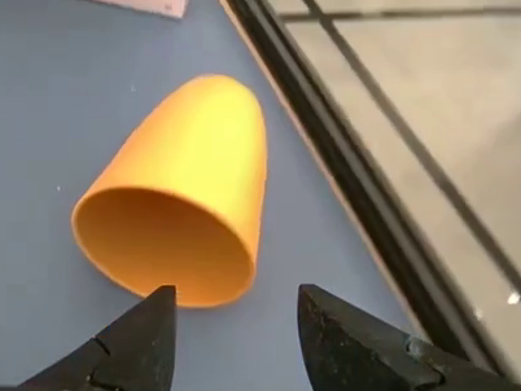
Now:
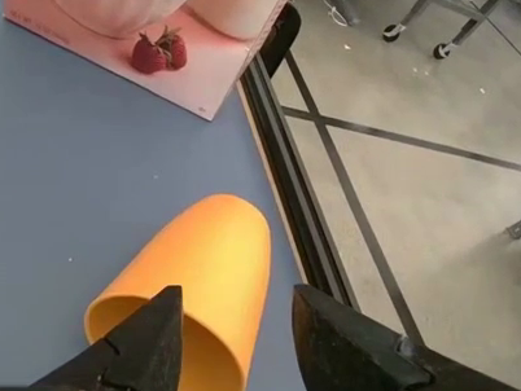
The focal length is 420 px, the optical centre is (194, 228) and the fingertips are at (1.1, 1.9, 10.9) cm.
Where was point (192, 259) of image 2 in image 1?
[181, 143]
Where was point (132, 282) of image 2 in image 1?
[118, 174]
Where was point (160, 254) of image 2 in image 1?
[146, 141]
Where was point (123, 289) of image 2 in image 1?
[109, 182]
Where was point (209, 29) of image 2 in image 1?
out of view
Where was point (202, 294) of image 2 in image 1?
[196, 176]
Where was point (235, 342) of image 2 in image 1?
[238, 222]
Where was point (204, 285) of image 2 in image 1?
[196, 166]
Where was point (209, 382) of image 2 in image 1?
[212, 274]
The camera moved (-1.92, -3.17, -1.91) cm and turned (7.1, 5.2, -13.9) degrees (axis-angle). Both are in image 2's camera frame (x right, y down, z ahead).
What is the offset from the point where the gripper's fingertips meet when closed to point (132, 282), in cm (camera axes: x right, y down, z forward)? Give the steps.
In image 1: (118, 174)
Lens distortion: small
Without the rotation = (118, 174) rotated by (-7.1, -5.2, 13.9) degrees = (88, 204)
Shift in y = 204 - 282 = -78 px
Pixels from centre = 204 - 228 = -24 px
Depth = (focal length * move down - pixels from centre * move ahead) / shift = (420 * (-3.17) - (-24) * (-1.91)) / (-78) = (-1331.4 - 45.84) / (-78) = -1377.24 / (-78) = 17.7 cm
Right of the camera = (x - centre x) * depth / focal length = (132 - 194) * 17.7 / 420 = -2.6 cm
Down from the camera = (y - centre y) * depth / focal length = (282 - 228) * 17.7 / 420 = 2.3 cm
From the fingertips = (right, down, depth) - fingertips = (-2.6, 2.3, 17.7) - (1.1, 1.9, 10.9) = (-3.7, 0.4, 6.8) cm
Would the fingertips close on that exact spot? no
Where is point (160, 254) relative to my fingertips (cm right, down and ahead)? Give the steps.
In image 1: (146, 141)
Lens distortion: small
Without the rotation = (146, 141) rotated by (-7.1, -5.2, 13.9) degrees = (125, 180)
Shift in y = 180 - 254 = -74 px
Pixels from centre = 180 - 228 = -48 px
Depth = (focal length * move down - pixels from centre * move ahead) / shift = (420 * (-3.17) - (-48) * (-1.91)) / (-74) = (-1331.4 - 91.68) / (-74) = -1423.08 / (-74) = 19.2 cm
Right of the camera = (x - centre x) * depth / focal length = (160 - 194) * 19.2 / 420 = -1.6 cm
Down from the camera = (y - centre y) * depth / focal length = (254 - 228) * 19.2 / 420 = 1.2 cm
From the fingertips = (right, down, depth) - fingertips = (-1.6, 1.2, 19.2) - (1.1, 1.9, 10.9) = (-2.7, -0.7, 8.3) cm
Would the fingertips close on that exact spot? no
